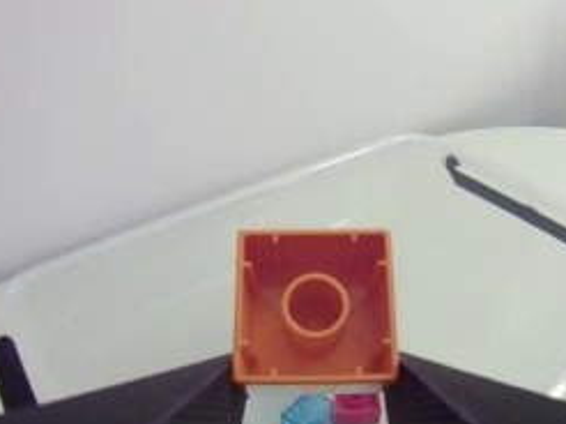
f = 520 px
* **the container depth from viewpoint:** 9 inches
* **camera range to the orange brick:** 4 inches
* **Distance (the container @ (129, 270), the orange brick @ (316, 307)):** 6 inches
